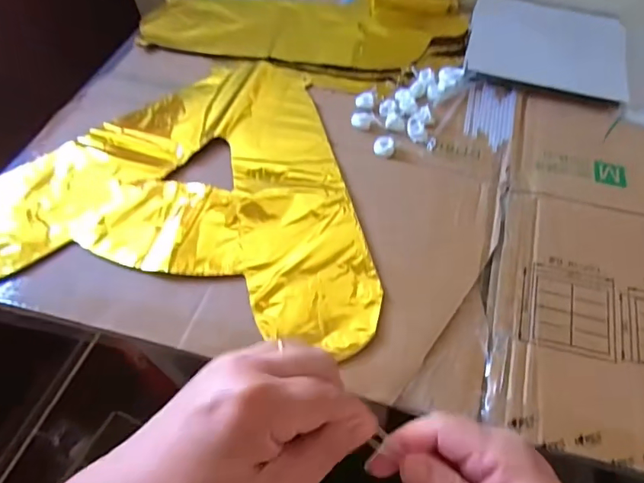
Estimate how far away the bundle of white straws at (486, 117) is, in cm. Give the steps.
Endpoints: (503, 87), (493, 150)
Real size ≈ 7.5 cm
Size in the image = √((503 - 493)² + (150 - 87)²) = 64 px
Focal length ≈ 470 px
Depth = focal length · real size / size in the image = 470 · 7.5 / 64 = 55.1 cm
